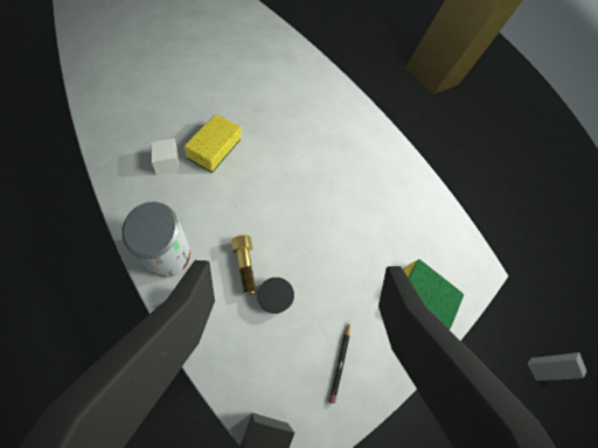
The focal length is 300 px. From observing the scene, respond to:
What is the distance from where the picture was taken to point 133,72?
21.68 inches

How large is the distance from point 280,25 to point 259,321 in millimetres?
743

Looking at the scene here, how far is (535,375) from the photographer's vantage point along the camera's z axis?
3.838ft

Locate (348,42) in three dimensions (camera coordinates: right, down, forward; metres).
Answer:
(0.349, -1.277, 1.852)

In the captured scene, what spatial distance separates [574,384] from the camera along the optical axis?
1.21 metres

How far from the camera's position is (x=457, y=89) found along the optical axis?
6.358ft

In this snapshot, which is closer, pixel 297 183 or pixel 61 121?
pixel 297 183

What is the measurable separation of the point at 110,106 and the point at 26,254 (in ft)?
3.20

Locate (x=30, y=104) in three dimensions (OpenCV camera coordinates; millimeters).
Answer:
(-1579, -705, 1191)

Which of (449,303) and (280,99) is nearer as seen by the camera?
(449,303)

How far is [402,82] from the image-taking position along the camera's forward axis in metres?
1.79

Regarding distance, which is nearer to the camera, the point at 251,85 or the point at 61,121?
the point at 251,85

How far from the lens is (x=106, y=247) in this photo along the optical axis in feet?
3.41

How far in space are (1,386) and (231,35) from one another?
5.192 feet

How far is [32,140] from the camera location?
44.07 inches

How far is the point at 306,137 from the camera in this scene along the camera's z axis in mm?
564

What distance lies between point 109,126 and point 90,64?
0.797 feet
